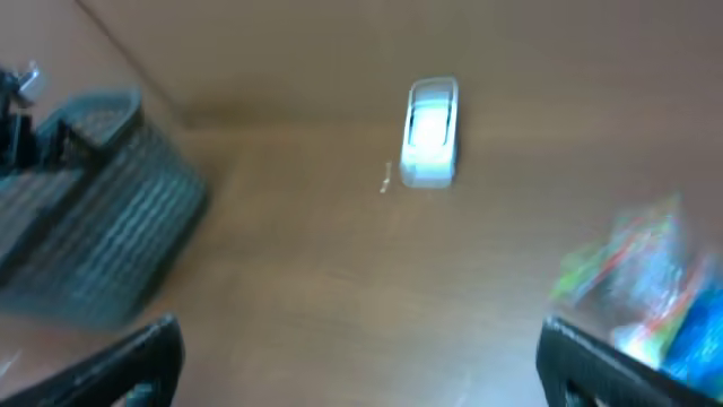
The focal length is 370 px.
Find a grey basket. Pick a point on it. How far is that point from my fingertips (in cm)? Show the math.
Where the fingertips would meet: pixel (357, 336), depth ≈ 9.5 cm
Grey basket: pixel (98, 219), depth ≈ 61.3 cm
Forward = object depth − fingertip depth = 61.3 − 9.5 = 51.8 cm
Right of the fingertips ≈ -43.7 cm
Down from the fingertips ≈ -0.5 cm
Distance = √(forward² + right² + down²) = √(51.8² + (-43.7)² + (-0.5)²) = 67.8 cm
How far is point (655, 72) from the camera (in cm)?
54.2
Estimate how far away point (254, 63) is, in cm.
81.7
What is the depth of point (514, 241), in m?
0.550
